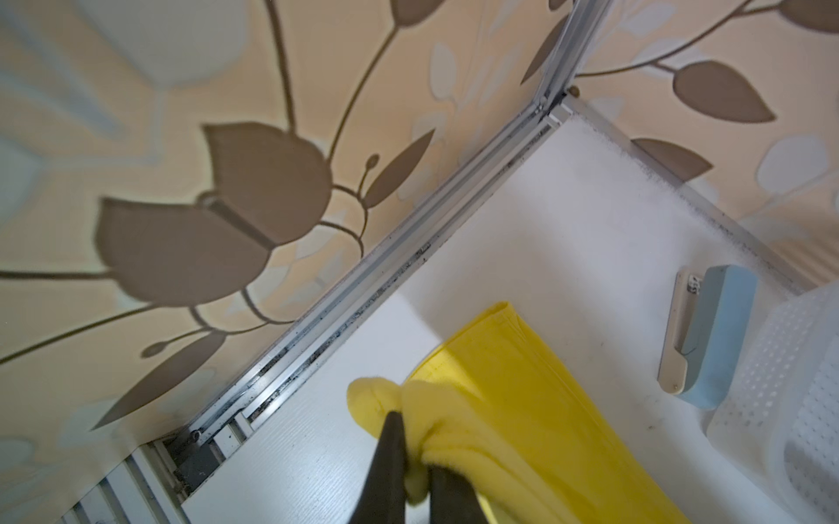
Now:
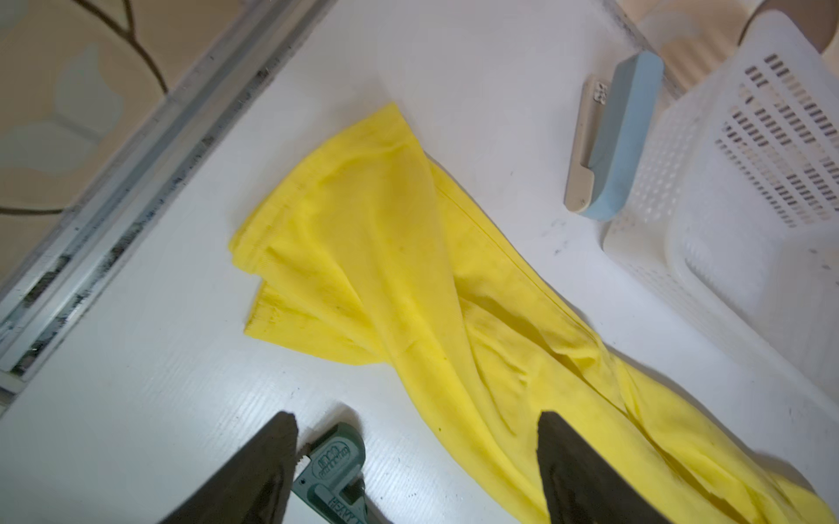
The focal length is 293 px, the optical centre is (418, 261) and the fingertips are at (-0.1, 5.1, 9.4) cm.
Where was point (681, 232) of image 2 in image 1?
[783, 444]
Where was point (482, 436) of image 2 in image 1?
out of view
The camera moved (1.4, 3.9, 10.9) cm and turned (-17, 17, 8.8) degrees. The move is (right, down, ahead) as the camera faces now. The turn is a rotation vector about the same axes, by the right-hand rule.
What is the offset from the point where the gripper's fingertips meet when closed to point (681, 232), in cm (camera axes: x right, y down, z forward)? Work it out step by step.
Same point in image 1: (783, 444)
Lens distortion: small
Without the rotation = (783, 444) rotated by (17, -17, -8.8) degrees = (609, 279)
Parallax in x = 609 - 681 = -72 px
Pixels from centre = 609 - 418 = 191 px
Depth = (focal length * move right - pixels from centre * move ahead) / parallax = (293 * 1.4 - 191 * 10.9) / (-72) = (410.2 - 2081.9) / (-72) = -1671.7 / (-72) = 23.2 cm
Right of the camera = (x - centre x) * depth / focal length = (681 - 418) * 23.2 / 293 = 20.8 cm
Down from the camera = (y - centre y) * depth / focal length = (232 - 261) * 23.2 / 293 = -2.3 cm
Offset = (right, down, depth) - fingertips = (20.8, -2.3, 23.2) - (-0.1, 5.1, 9.4) = (20.9, -7.4, 13.8) cm
Between the fingers? no
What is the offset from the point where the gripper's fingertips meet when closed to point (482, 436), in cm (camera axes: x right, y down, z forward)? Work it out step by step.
Same point in image 1: out of view, so can't triangulate
Depth by eye: about 26.7 cm
Right of the camera: about 5.8 cm
Down from the camera: about 14.9 cm
Offset = (right, down, depth) - fingertips = (5.8, 14.9, 26.7) - (-0.1, 5.1, 9.4) = (5.9, 9.8, 17.3) cm
Between the fingers? no
